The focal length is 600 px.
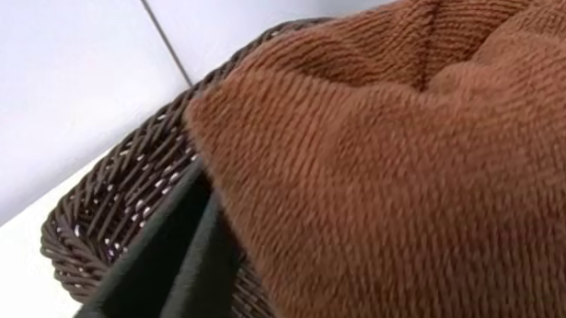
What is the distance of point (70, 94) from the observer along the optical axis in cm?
55.6

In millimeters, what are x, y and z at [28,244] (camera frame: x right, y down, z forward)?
(-191, 66, 494)

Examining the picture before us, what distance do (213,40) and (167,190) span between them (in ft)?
0.725

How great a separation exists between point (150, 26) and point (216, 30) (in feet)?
0.316

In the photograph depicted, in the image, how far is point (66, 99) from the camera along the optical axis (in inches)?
21.86

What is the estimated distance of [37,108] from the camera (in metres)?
0.544

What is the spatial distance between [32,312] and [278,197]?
40.6 cm

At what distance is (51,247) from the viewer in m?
0.287

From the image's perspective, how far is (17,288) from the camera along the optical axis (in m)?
0.456

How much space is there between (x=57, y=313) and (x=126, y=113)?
226mm

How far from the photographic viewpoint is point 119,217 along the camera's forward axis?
1.065 ft

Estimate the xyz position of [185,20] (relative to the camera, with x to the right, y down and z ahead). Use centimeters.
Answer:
(-8.2, -12.0, 54.2)

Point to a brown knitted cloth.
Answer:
(452, 230)

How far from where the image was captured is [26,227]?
51.8 cm

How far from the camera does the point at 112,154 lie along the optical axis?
1.082 ft
